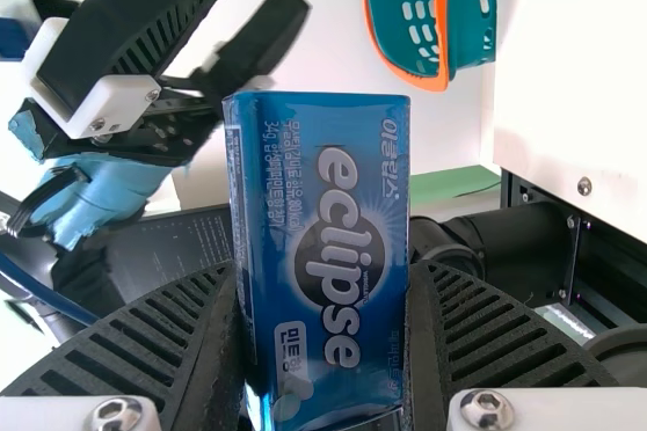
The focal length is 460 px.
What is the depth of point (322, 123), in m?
0.090
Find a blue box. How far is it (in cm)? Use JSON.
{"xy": [317, 160], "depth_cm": 9.1}
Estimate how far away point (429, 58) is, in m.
0.632
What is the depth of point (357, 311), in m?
0.099
